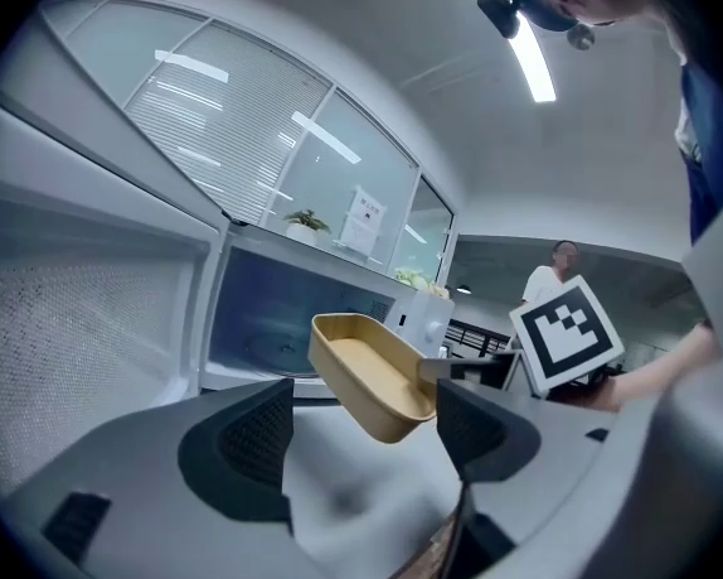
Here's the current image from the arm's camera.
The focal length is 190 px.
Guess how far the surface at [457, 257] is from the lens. ~4.35 meters.
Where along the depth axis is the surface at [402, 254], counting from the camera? ~1.89 meters.
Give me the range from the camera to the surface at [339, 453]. ~0.21 meters.
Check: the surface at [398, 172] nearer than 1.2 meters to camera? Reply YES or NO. NO.
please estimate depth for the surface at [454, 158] ~2.10 meters.
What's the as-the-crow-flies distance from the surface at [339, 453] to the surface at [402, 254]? ~1.83 meters.
